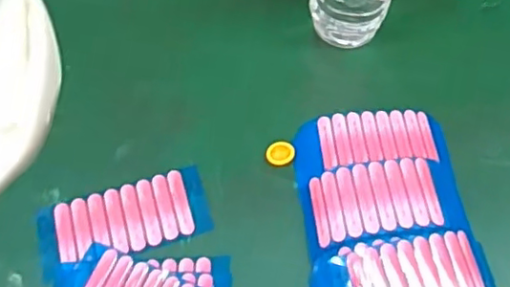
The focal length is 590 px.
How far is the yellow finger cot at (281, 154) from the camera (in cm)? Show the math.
Opposite edges: (264, 154), (295, 154)
Actual span ≈ 2.4 cm
Span in pixels = 295 - 264 = 31 px
Distance = focal length × actual span / span in pixels = 590 × 2.4 / 31 = 45.7 cm
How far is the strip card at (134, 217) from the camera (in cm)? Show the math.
Opposite edges: (39, 246), (205, 196)
Actual span ≈ 12.6 cm
Span in pixels = √((205 - 39)² + (246 - 196)²) = 173 px
Distance = focal length × actual span / span in pixels = 590 × 12.6 / 173 = 43.0 cm
